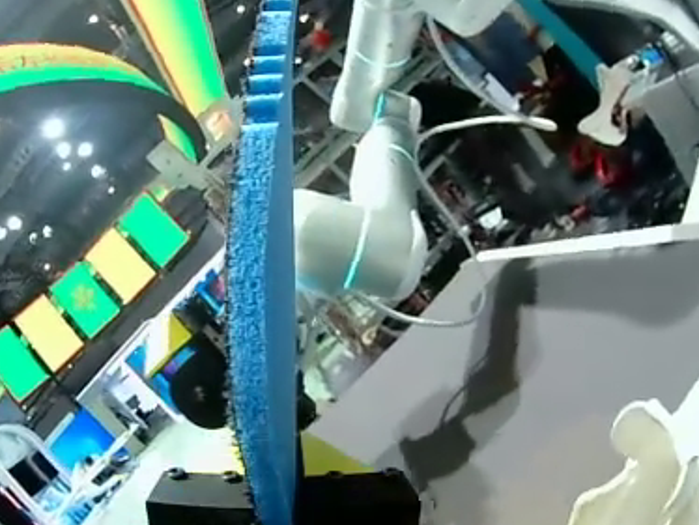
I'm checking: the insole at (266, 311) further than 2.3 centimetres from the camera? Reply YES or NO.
YES
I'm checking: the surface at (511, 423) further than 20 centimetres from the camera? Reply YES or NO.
YES
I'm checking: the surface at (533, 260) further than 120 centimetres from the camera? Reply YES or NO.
NO
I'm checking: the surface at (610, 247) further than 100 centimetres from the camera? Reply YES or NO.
NO
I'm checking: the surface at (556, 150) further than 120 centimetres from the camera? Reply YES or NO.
YES
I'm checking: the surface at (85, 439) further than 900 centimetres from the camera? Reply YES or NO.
NO
